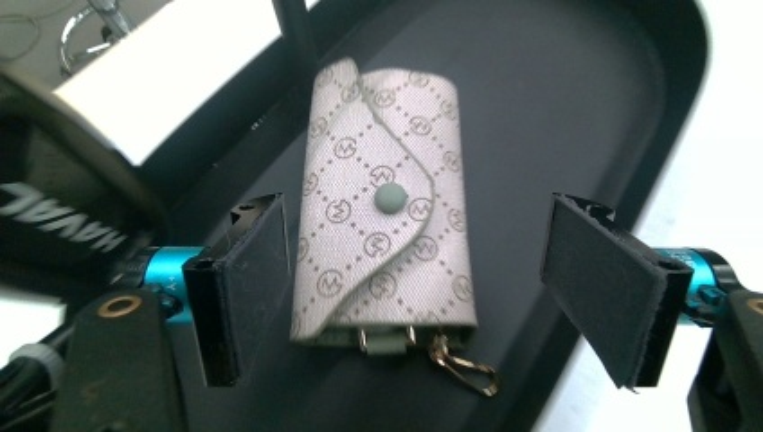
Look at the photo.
The key pouch width?
A. 9.3 centimeters B. 5.6 centimeters
Answer: B
Where along the depth axis is the key pouch, counting from the camera?
A. 12.3 centimeters B. 26.9 centimeters C. 58.8 centimeters
Answer: A
The key pouch length?
A. 7.4 centimeters B. 20.5 centimeters C. 10.4 centimeters D. 14.6 centimeters
Answer: C
